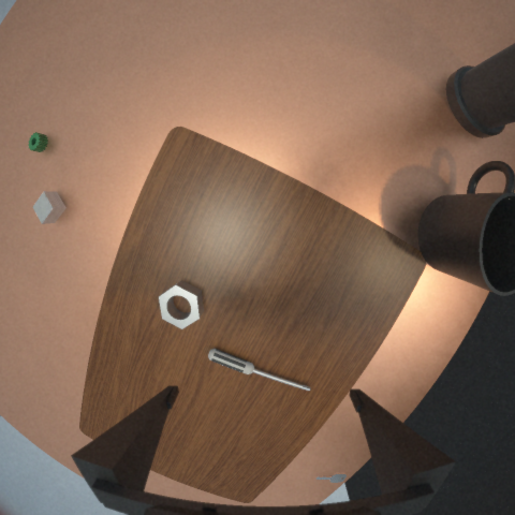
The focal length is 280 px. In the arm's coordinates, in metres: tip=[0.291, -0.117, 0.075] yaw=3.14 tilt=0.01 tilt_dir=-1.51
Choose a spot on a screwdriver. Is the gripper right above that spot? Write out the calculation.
Screwdriver: pixel (246, 367)
Going straight down, the gripper lands at: (265, 314)
Offset right in the picture ≈ -0.019 m
Offset up in the picture ≈ -0.055 m
Picture right, in the arm's axes = (cos(yaw), sin(yaw)) = (cos(3.14), sin(3.14)) = (-1.000, 0.002)
Picture up, in the arm's axes = (-sin(yaw), cos(yaw)) = (-0.002, -1.000)
Move = offset right · picture right + offset up · picture up = -0.019 · (-1.000, 0.002) + (-0.055) · (-0.002, -1.000) = (0.019, 0.055) m
Goal = tip + move = (0.291, -0.117) + (0.019, 0.055) = (0.310, -0.062) m
Distance to move = √(0.019² + 0.055²) = 0.058 m
Lined up (within 0.02 m)? 0.058 ≥ 0.02, so no
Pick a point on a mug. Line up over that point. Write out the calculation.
Mug: pixel (462, 234)
Going straight down, the gripper lands at: (265, 314)
Offset right in the picture ≈ 0.158 m
Offset up in the picture ≈ 0.092 m
Picture right, in the arm's axes = (cos(yaw), sin(yaw)) = (cos(3.14), sin(3.14)) = (-1.000, 0.002)
Picture up, in the arm's axes = (-sin(yaw), cos(yaw)) = (-0.002, -1.000)
Move = offset right · picture right + offset up · picture up = 0.158 · (-1.000, 0.002) + 0.092 · (-0.002, -1.000) = (-0.158, -0.092) m
Goal = tip + move = (0.291, -0.117) + (-0.158, -0.092) = (0.133, -0.209) m
Distance to move = √((-0.158)² + (-0.092)²) = 0.183 m
Lined up already (within 0.02 m)? 0.183 ≥ 0.02, so no
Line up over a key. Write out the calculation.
Key: pixel (334, 477)
Going straight down, the gripper lands at: (265, 314)
Offset right in the picture ≈ 0.105 m
Offset up in the picture ≈ -0.273 m
Picture right, in the arm's axes = (cos(yaw), sin(yaw)) = (cos(3.14), sin(3.14)) = (-1.000, 0.002)
Picture up, in the arm's axes = (-sin(yaw), cos(yaw)) = (-0.002, -1.000)
Move = offset right · picture right + offset up · picture up = 0.105 · (-1.000, 0.002) + (-0.273) · (-0.002, -1.000) = (-0.104, 0.273) m
Goal = tip + move = (0.291, -0.117) + (-0.104, 0.273) = (0.187, 0.156) m
Distance to move = √((-0.104)² + 0.273²) = 0.292 m
Lined up already (within 0.02 m)? 0.292 ≥ 0.02, so no
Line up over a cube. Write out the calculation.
Cube: pixel (48, 207)
Going straight down, the gripper lands at: (265, 314)
Offset right in the picture ≈ -0.234 m
Offset up in the picture ≈ 0.112 m
Picture right, in the arm's axes = (cos(yaw), sin(yaw)) = (cos(3.14), sin(3.14)) = (-1.000, 0.002)
Picture up, in the arm's axes = (-sin(yaw), cos(yaw)) = (-0.002, -1.000)
Move = offset right · picture right + offset up · picture up = -0.234 · (-1.000, 0.002) + 0.112 · (-0.002, -1.000) = (0.234, -0.112) m
Goal = tip + move = (0.291, -0.117) + (0.234, -0.112) = (0.525, -0.229) m
Distance to move = √(0.234² + (-0.112)²) = 0.259 m
Lined up already (within 0.02 m)? 0.259 ≥ 0.02, so no
